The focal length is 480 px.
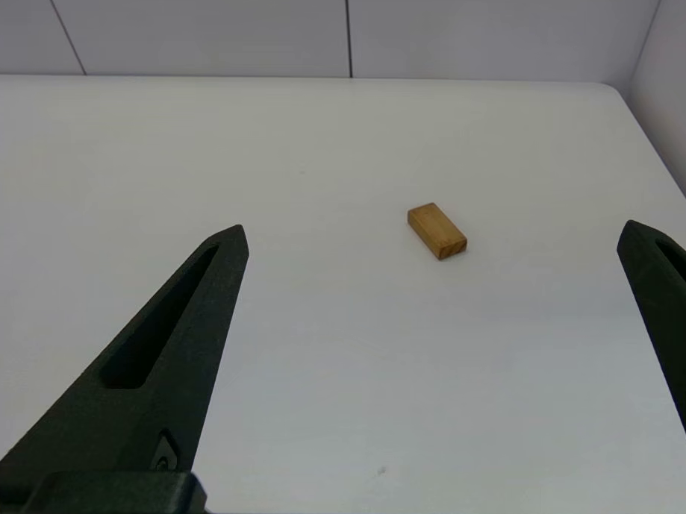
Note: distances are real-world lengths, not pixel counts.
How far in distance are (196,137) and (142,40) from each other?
18.6 centimetres

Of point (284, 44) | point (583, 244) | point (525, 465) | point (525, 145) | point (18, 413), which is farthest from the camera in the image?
point (284, 44)

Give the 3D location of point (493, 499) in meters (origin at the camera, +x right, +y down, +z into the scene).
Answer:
(0.089, 0.143, 0.274)

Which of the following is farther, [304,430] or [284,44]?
[284,44]

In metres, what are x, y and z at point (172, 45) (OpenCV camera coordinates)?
(-0.228, -0.285, 0.672)

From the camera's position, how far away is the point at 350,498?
28.4cm

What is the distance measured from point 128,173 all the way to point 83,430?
0.537 meters

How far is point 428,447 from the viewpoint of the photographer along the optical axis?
0.988 ft

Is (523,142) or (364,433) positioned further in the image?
(523,142)

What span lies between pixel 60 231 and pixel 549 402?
0.461 m

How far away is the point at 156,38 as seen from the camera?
668 millimetres

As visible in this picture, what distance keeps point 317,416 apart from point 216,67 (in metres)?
0.542

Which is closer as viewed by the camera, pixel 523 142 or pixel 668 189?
pixel 668 189

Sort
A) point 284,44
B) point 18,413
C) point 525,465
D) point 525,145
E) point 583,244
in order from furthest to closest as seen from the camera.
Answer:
point 284,44, point 525,145, point 583,244, point 18,413, point 525,465

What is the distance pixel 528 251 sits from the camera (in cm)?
42.2

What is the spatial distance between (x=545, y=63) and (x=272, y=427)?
1.882 feet

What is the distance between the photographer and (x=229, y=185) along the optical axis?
20.68 inches

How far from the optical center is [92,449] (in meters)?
0.069

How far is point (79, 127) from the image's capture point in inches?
25.25

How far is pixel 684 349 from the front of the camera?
3.45 inches

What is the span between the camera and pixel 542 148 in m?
0.541

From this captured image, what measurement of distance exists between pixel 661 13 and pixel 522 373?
50.3cm

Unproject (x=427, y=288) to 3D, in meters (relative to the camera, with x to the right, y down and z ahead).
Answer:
(0.071, 0.026, 0.398)
